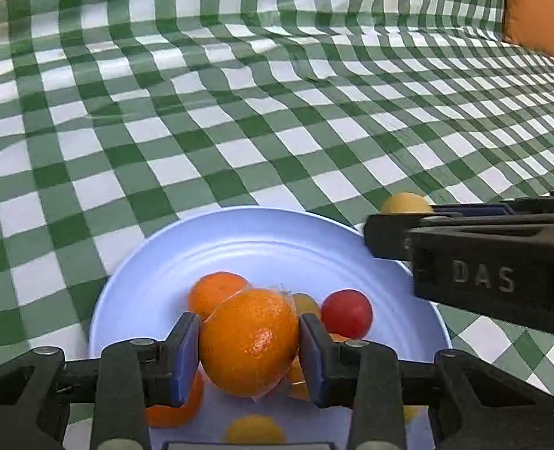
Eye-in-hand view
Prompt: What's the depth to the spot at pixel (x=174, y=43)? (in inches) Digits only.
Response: 18.8

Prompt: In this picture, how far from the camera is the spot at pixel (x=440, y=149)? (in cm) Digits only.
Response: 44.5

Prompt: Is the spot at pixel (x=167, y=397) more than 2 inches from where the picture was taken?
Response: yes

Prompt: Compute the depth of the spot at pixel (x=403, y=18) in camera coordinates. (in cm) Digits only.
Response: 71.0

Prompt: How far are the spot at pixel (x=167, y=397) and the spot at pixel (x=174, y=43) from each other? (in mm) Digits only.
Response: 467

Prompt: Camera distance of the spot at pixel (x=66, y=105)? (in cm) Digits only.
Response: 36.9

